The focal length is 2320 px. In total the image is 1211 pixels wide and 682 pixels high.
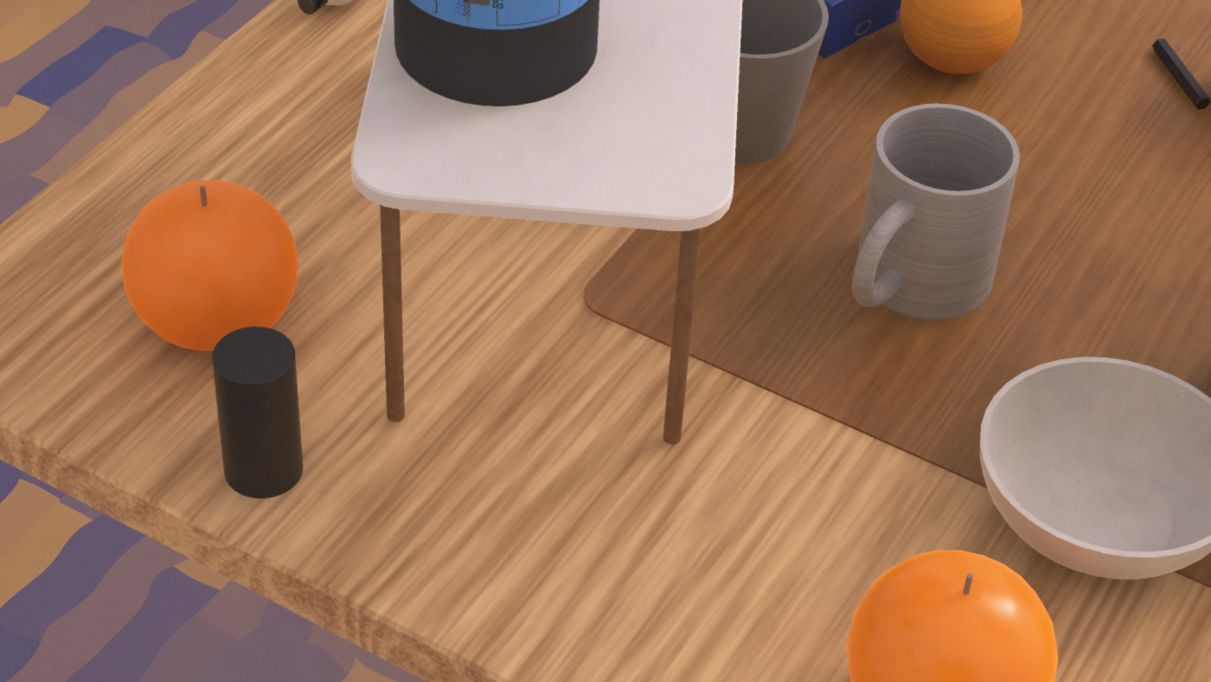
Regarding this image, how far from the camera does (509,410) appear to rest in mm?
1058

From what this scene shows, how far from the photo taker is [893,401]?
1.071m

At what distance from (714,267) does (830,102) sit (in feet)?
0.485

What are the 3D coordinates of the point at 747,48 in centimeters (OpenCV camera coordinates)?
(7.4, -15.2, 120.6)

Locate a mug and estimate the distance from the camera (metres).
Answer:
[932,228], 1.072 metres

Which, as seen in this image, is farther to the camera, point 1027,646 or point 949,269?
point 949,269

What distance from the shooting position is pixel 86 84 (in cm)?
251.1

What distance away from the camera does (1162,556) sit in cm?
95.4

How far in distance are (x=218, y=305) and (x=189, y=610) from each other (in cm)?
101.7

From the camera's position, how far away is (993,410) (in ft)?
3.315

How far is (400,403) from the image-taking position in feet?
3.417

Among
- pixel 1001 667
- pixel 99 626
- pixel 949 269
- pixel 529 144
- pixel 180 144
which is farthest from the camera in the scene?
pixel 99 626

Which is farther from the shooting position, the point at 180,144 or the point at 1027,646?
the point at 180,144

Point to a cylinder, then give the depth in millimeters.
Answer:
(258, 411), 975 millimeters

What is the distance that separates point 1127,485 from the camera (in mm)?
1034

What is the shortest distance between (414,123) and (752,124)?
0.253 m

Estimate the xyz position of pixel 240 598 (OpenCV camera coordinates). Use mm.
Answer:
(-317, 223, 2012)

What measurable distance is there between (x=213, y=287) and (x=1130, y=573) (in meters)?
0.415

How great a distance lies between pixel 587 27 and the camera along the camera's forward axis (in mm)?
975
